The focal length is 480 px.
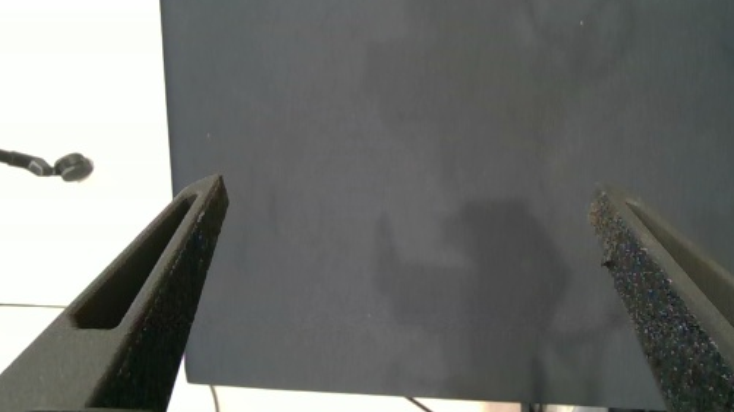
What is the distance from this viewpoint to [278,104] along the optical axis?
0.360 m

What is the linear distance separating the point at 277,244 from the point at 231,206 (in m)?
0.048

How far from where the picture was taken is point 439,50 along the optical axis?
32.9 centimetres

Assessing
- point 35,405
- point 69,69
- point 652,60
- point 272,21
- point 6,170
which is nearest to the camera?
point 35,405

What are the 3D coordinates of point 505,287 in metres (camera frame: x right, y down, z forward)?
(0.096, 0.056, 0.327)

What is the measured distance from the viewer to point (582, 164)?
0.311 meters

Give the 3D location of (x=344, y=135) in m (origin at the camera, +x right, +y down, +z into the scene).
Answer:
(-0.017, -0.052, 0.349)

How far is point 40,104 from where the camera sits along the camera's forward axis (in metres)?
1.345

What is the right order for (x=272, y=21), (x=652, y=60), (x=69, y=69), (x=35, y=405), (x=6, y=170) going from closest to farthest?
(x=35, y=405) < (x=652, y=60) < (x=272, y=21) < (x=69, y=69) < (x=6, y=170)

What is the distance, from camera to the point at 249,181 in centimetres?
36.9

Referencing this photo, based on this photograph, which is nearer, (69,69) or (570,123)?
(570,123)

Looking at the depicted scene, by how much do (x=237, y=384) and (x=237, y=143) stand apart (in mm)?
193

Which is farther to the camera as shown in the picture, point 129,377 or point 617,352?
point 617,352

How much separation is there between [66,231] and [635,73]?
4.865ft

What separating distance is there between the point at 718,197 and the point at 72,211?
1.492 metres

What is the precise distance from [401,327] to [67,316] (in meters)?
0.288

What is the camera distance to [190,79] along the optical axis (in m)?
0.376

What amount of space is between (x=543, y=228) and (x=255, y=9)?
26.5 cm

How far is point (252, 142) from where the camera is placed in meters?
0.367

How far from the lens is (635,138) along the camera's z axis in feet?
0.991

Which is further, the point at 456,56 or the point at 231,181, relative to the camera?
the point at 231,181

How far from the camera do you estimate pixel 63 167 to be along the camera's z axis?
130.5 centimetres

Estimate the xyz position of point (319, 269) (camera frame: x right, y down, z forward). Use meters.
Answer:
(-0.036, 0.048, 0.360)
